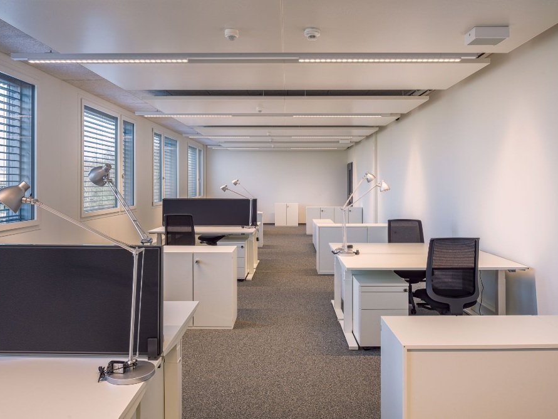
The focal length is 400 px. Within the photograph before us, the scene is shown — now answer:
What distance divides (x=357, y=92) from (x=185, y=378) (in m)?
4.90

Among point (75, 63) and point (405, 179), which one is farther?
point (405, 179)

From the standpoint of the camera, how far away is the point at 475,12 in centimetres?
264

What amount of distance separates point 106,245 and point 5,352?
1.87 feet

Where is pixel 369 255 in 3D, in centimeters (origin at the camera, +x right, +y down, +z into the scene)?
(87, 45, 387)

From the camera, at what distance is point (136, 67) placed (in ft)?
12.8

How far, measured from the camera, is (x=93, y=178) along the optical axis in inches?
64.4

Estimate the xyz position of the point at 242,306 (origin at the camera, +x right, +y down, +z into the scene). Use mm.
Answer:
(-418, 1095, 4525)

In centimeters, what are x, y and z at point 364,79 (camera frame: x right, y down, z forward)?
(93, -141, 435)

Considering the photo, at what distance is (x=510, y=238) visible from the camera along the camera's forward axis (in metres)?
3.74

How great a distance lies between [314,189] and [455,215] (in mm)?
9224

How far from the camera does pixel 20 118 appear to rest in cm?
444

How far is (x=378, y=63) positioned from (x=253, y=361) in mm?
2872

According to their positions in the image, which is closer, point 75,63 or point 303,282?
point 75,63

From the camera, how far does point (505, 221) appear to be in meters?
3.83

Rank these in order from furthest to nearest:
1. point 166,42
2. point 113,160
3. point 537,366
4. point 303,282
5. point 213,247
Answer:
point 113,160 > point 303,282 > point 213,247 > point 166,42 > point 537,366

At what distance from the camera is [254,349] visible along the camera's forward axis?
334cm

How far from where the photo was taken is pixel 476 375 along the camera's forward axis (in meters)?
1.72

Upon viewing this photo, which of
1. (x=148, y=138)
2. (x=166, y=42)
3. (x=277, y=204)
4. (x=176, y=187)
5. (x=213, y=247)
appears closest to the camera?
(x=166, y=42)

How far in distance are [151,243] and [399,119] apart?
258 inches

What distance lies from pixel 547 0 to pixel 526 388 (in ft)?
7.47

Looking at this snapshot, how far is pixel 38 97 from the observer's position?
4.63m
